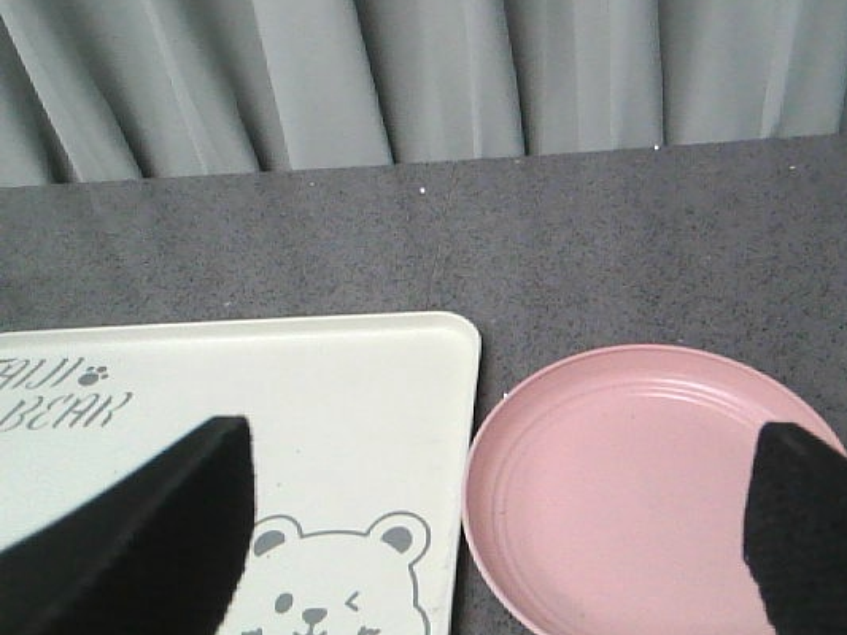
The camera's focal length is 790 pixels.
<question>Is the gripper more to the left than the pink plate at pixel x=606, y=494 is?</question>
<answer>Yes.</answer>
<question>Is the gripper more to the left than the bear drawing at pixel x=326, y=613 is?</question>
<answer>No.</answer>
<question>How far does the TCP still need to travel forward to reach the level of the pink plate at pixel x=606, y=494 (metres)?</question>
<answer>0.254 m.</answer>
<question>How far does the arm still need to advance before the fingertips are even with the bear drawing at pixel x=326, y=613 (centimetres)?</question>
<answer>20.6 cm.</answer>
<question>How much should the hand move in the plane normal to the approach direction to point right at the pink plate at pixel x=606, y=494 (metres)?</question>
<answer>Right by 0.056 m, down by 0.191 m.</answer>
